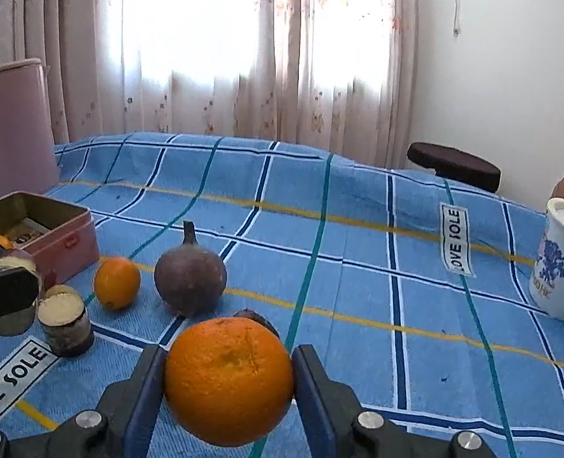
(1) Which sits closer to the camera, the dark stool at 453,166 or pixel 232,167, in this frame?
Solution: pixel 232,167
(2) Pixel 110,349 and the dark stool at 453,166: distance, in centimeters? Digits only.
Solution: 198.5
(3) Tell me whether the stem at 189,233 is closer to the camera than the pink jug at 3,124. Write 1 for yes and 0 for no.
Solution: 1
